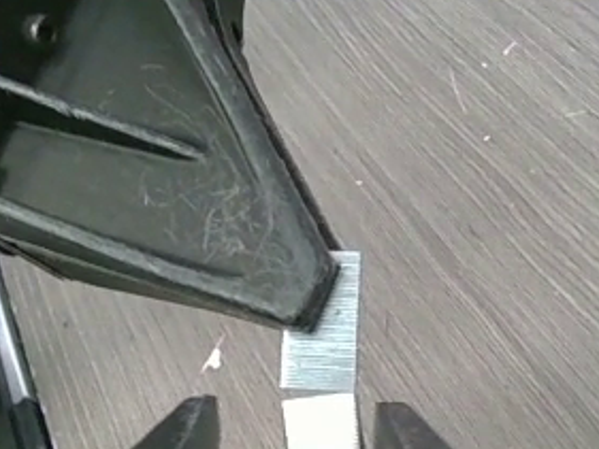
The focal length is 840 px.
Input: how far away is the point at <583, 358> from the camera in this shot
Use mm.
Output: 365 mm.
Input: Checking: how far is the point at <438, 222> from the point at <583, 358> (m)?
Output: 0.109 m.
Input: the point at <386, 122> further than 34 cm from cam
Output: Yes.
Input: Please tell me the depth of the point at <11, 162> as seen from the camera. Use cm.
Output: 16.2 cm.
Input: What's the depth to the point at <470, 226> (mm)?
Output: 429 mm.
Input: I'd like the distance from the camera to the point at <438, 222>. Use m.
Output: 0.438 m.
